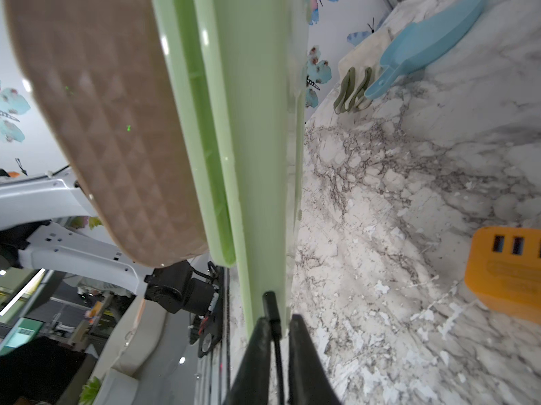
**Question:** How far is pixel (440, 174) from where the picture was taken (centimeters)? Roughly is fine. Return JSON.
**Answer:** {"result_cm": 24}

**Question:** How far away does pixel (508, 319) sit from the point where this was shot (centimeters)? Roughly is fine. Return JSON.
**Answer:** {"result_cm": 16}

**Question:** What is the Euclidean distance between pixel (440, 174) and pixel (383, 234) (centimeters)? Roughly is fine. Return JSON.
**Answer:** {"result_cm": 8}

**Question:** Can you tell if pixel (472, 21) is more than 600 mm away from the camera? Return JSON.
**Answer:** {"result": false}

